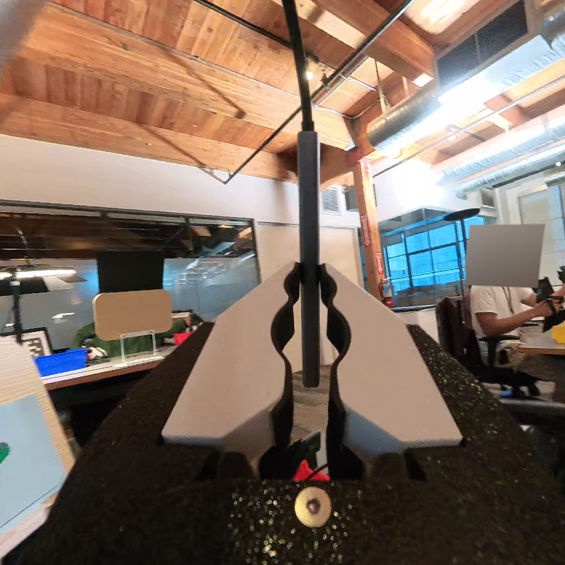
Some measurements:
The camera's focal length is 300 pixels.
<question>Looking at this photo, what's the depth of the spot at pixel [102, 275]?
[a] 0.81 m [b] 1.51 m</question>
<answer>[b] 1.51 m</answer>
<question>Depth check: which is nearer the camera, the spot at pixel [123, 232] or the spot at pixel [487, 407]?
[a] the spot at pixel [123, 232] [b] the spot at pixel [487, 407]</question>
<answer>[b] the spot at pixel [487, 407]</answer>
<question>distance from camera to the spot at pixel [127, 123]?
[a] 3.81 m [b] 7.07 m</question>
<answer>[a] 3.81 m</answer>
<question>Calculate the distance from the spot at pixel [256, 98] to the spot at pixel [123, 232].
[a] 4.00 m [b] 7.45 m [c] 2.14 m [d] 1.15 m</question>
<answer>[c] 2.14 m</answer>
<question>For this image, determine the depth of the spot at pixel [460, 398].
[a] 0.04 m [b] 0.07 m</question>
<answer>[b] 0.07 m</answer>
<question>what is distance of the spot at pixel [84, 264] to the camera
[a] 3.60 m [b] 7.81 m</question>
<answer>[a] 3.60 m</answer>
